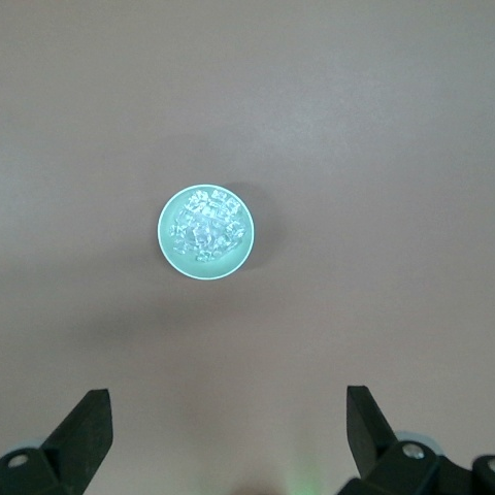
The planar move that aligns the end effector with the pale green bowl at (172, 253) is 10.6 centimetres to the left and 0.6 centimetres up.
The fingertips would draw level with the ice after a forward move of 42.8 centimetres.
The forward distance from the fingertips along the gripper's axis to the pale green bowl is 41.9 centimetres.
To line the gripper up with the ice in its own frame, it must move 4.4 centimetres up.
Seen from the wrist camera, the ice is offset from the fingertips by 5.5 centimetres to the left.
